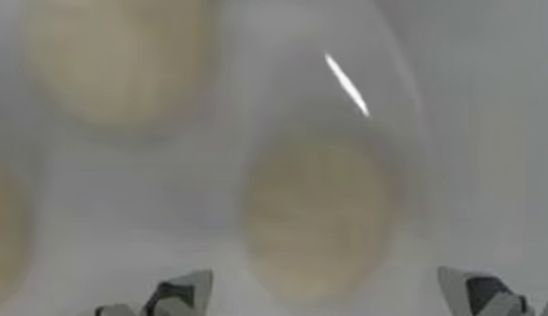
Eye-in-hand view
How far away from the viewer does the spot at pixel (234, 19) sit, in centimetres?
28.2 centimetres
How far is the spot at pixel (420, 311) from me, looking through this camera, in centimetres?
32.4 centimetres
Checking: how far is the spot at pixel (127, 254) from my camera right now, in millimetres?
268 millimetres
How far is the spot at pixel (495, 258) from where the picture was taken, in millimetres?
342 millimetres
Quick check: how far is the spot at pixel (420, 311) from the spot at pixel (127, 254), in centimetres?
16.8 centimetres
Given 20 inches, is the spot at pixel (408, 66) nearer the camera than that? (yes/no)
yes
